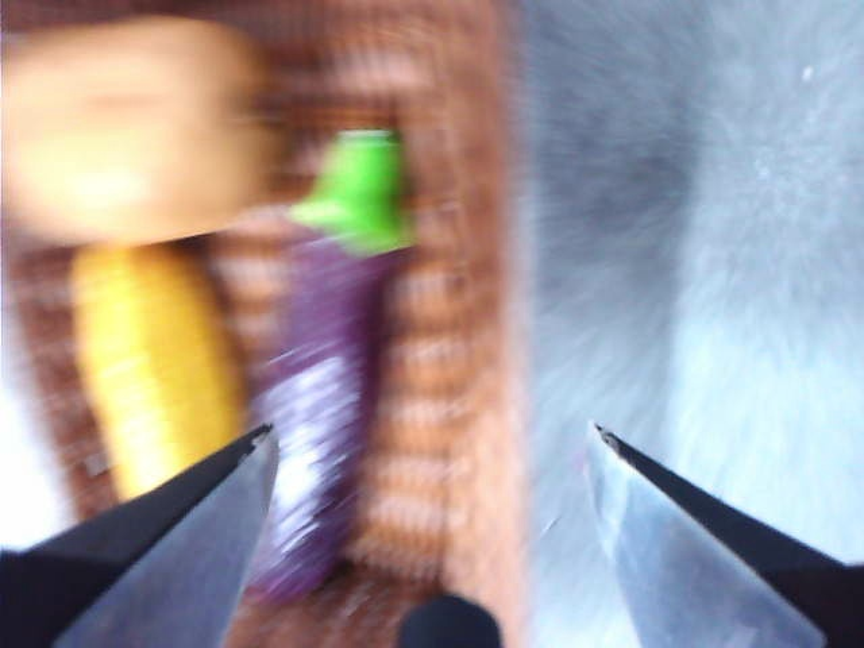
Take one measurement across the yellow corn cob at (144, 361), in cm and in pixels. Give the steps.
Actual size ≈ 5.8 cm
Opposite edges: (83, 380), (225, 337)
Apparent size = √((225 - 83)² + (380 - 337)²) = 148 px
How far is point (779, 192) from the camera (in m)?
0.142
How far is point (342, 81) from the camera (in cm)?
17.3
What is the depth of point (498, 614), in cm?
8.6
